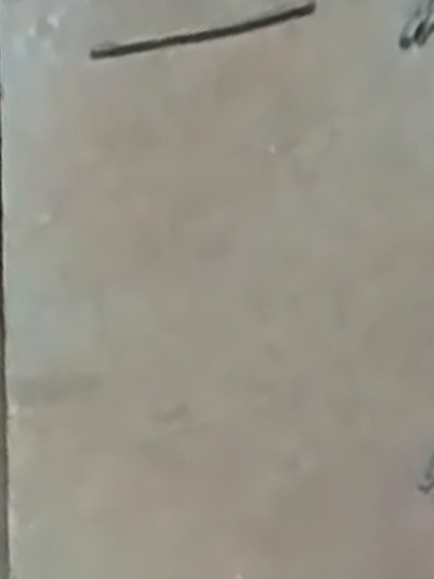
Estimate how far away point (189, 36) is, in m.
0.547
